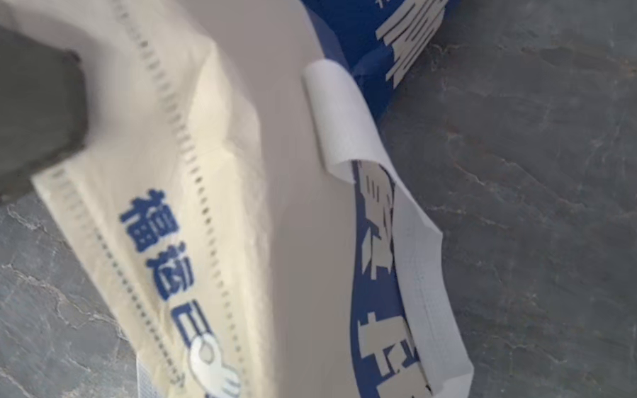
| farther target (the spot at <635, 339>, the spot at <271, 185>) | spot at <635, 339> |
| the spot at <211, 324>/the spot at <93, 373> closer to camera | spot at <211, 324> |
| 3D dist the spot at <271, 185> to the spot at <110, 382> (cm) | 31.7 |
